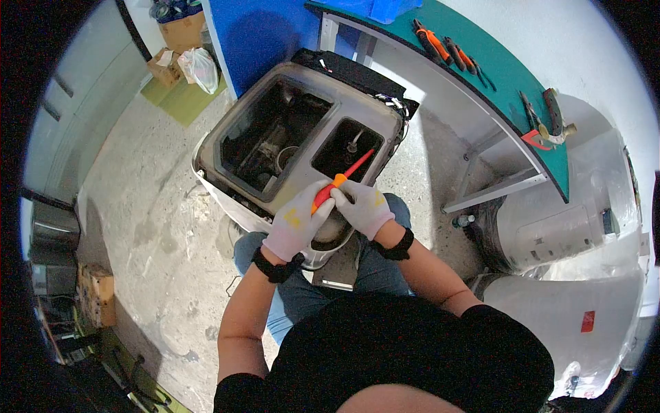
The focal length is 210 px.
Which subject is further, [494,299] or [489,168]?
[489,168]

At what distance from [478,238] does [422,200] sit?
1.312 feet

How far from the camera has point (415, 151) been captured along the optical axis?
45.86 inches

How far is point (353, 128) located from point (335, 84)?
0.441 feet

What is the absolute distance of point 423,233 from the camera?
108.3 centimetres

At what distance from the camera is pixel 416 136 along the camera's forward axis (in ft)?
3.83

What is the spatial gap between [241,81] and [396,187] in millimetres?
892

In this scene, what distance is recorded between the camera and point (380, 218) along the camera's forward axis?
13.89 inches

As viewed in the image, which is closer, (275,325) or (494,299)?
(275,325)

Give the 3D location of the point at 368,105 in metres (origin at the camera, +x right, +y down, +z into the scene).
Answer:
(0.058, -0.276, 0.468)

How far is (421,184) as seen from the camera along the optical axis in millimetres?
1140

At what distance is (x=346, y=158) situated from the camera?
49.4cm

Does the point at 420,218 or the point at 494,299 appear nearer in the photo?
the point at 494,299

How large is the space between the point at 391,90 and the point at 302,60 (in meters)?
0.26

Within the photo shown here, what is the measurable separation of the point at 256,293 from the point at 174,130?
1.32 metres

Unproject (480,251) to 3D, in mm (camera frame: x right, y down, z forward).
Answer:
(777, 194, 1031)

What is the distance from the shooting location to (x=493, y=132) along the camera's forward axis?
1179 millimetres

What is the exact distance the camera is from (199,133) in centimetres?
95.8

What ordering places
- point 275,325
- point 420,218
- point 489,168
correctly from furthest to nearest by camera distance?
1. point 489,168
2. point 420,218
3. point 275,325

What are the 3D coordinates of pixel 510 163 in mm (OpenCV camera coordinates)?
(1305, -427, 1260)

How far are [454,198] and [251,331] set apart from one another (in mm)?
1227

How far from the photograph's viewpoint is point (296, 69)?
1.482ft

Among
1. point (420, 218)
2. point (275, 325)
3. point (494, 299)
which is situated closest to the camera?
point (275, 325)
